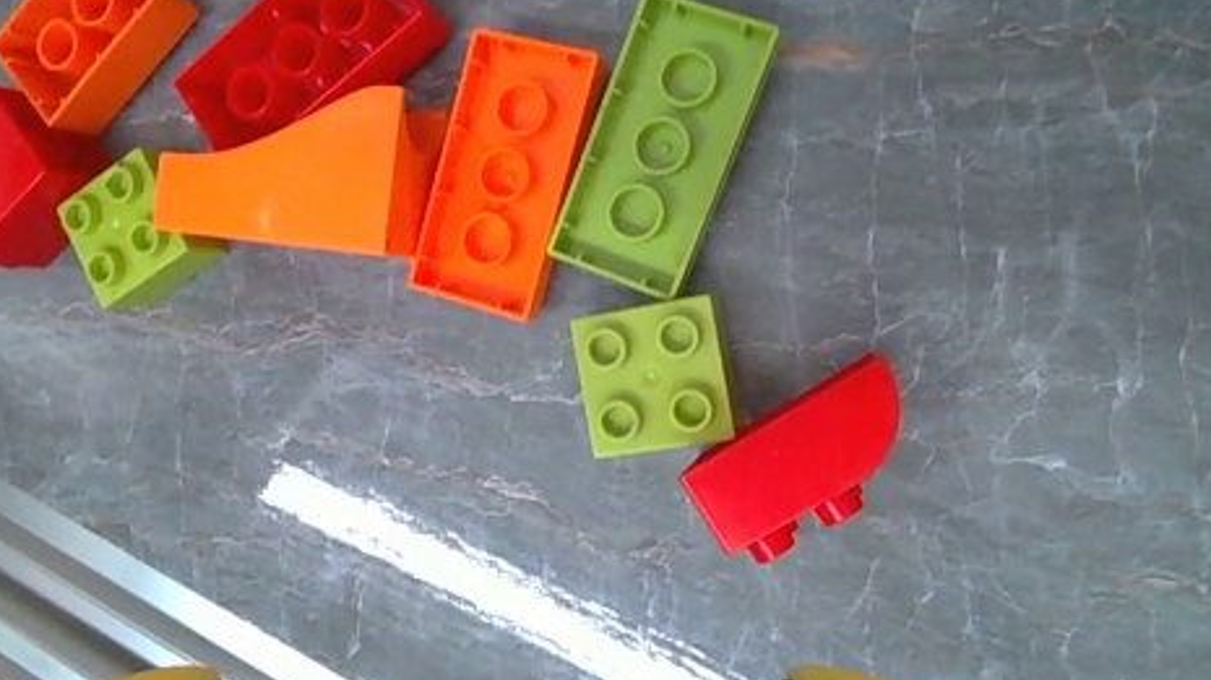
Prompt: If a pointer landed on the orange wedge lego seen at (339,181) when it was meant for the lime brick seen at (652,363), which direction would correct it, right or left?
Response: right

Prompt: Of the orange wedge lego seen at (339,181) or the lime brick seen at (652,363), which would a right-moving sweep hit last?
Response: the lime brick

